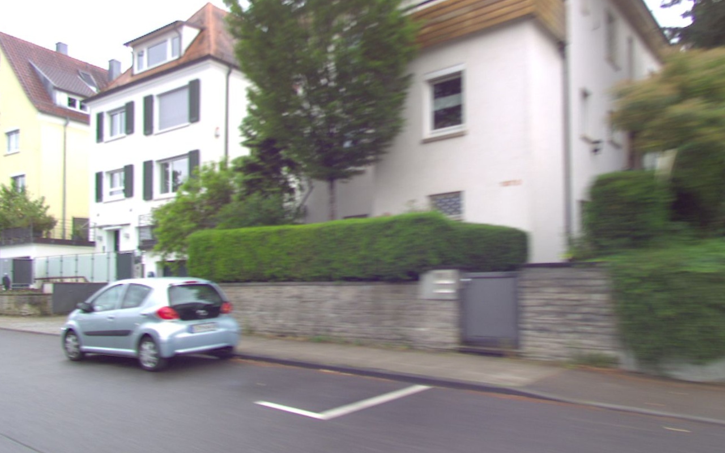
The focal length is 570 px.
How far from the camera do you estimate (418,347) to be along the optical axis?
9805mm

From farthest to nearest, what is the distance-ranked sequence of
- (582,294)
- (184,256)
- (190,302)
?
(184,256) > (190,302) > (582,294)

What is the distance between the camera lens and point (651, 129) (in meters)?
8.28

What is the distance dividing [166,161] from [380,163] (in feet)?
45.4

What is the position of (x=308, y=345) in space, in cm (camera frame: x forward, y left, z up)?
(1109, 105, -229)

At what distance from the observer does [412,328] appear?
32.4ft

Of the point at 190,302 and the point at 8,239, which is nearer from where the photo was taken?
the point at 190,302

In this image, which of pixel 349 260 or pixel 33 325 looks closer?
pixel 349 260

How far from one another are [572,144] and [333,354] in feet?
27.8

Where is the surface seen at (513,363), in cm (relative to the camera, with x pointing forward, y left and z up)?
(834, -227, -201)

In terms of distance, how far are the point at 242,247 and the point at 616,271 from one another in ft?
27.1

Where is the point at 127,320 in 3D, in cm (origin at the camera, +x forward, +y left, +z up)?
(908, 377, -148)

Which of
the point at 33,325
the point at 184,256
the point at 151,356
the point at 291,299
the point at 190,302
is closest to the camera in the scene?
the point at 151,356

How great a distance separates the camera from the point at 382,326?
34.0 ft

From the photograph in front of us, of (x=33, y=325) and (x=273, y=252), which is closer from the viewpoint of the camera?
(x=273, y=252)

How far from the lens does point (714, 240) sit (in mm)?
8888

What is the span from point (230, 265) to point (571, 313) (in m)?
8.02

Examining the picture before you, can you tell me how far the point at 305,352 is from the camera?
998 centimetres

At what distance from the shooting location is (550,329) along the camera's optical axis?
27.0 ft

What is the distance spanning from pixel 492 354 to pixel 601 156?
954 centimetres

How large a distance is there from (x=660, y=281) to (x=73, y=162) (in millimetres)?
36230

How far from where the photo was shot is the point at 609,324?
7696 millimetres

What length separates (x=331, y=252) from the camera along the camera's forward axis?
1121 cm
